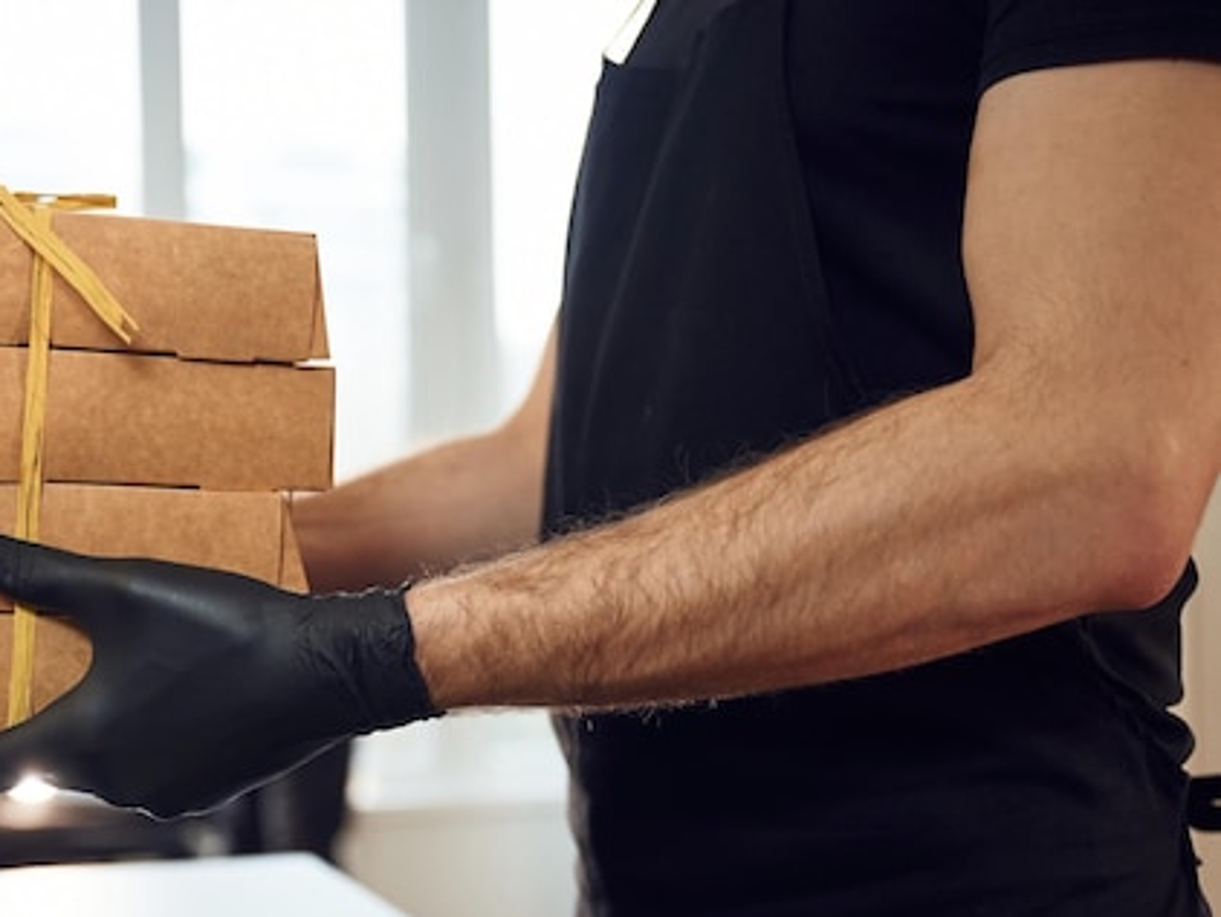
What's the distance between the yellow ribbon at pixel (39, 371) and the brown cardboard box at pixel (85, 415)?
Roughly 2.4 cm.

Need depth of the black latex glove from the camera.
Roughly 113.1 cm.

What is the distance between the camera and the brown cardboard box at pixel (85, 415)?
Roughly 110.6 cm.

